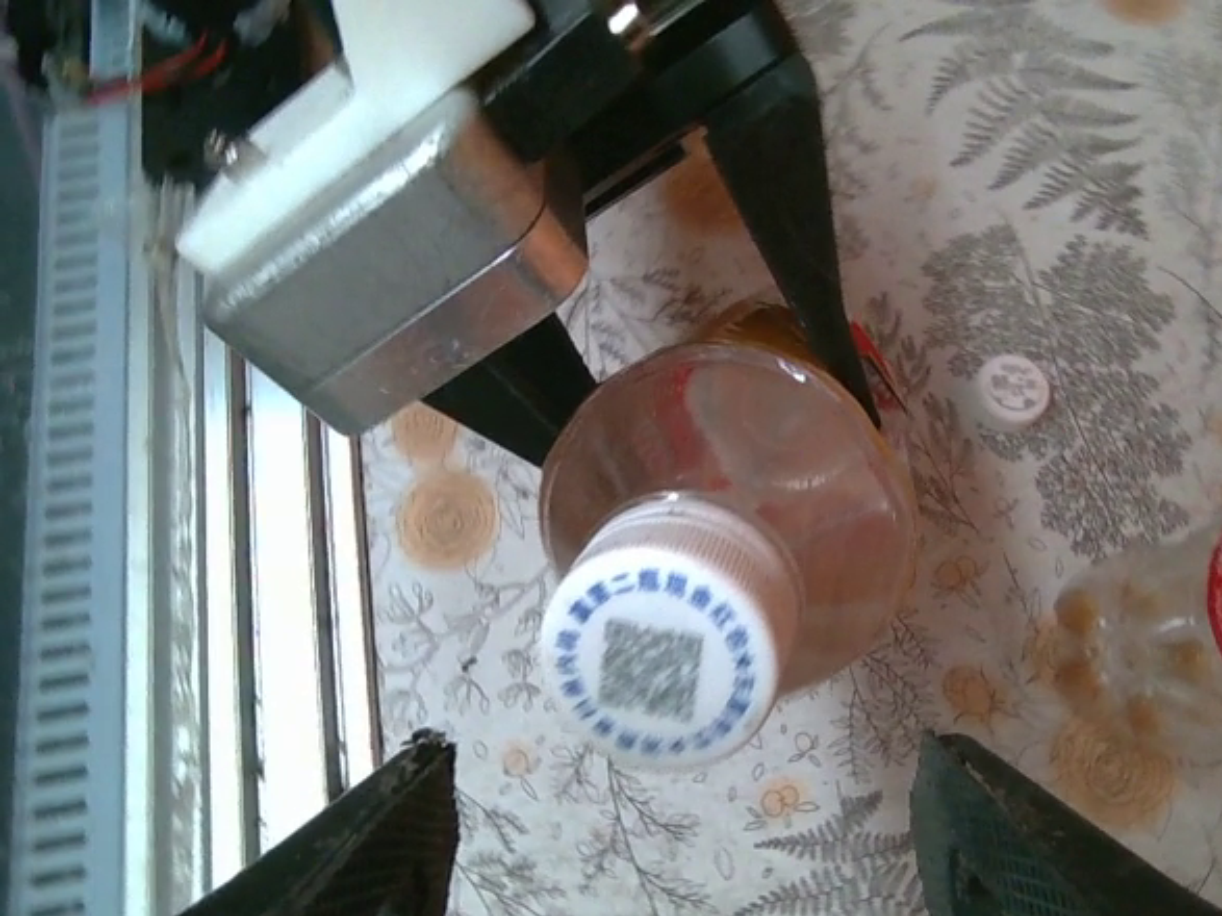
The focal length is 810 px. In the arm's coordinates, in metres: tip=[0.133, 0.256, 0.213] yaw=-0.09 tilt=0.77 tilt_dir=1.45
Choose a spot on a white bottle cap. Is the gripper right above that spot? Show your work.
White bottle cap: pixel (665, 648)
Where the gripper would land: (685, 778)
Gap right in the picture ~ -0.002 m
Gap up in the picture ~ 0.015 m
Picture right, in the arm's axes = (cos(yaw), sin(yaw)) = (cos(-0.09), sin(-0.09)) = (0.996, -0.090)
Picture up, in the arm's axes = (-sin(yaw), cos(yaw)) = (0.090, 0.996)
Move = gap right * picture right + gap up * picture up = -0.002 * (0.996, -0.090) + 0.015 * (0.090, 0.996) = (-0.001, 0.015) m
Goal = tip + move = (0.133, 0.256) + (-0.001, 0.015) = (0.132, 0.271) m
Length of the move = sqrt((-0.001)**2 + 0.015**2) = 0.015 m
Lined up (within 0.02 m)? 0.015 < 0.02, so yes
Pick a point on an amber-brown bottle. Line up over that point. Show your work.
Amber-brown bottle: pixel (804, 490)
Where the gripper would land: (685, 778)
Gap right in the picture ~ 0.019 m
Gap up in the picture ~ 0.043 m
Picture right, in the arm's axes = (cos(yaw), sin(yaw)) = (cos(-0.09), sin(-0.09)) = (0.996, -0.090)
Picture up, in the arm's axes = (-sin(yaw), cos(yaw)) = (0.090, 0.996)
Move = gap right * picture right + gap up * picture up = 0.019 * (0.996, -0.090) + 0.043 * (0.090, 0.996) = (0.023, 0.041) m
Goal = tip + move = (0.133, 0.256) + (0.023, 0.041) = (0.156, 0.297) m
Length of the move = sqrt(0.023**2 + 0.041**2) = 0.047 m
Lined up to begin with (within 0.02 m)? 0.047 >= 0.02, so no
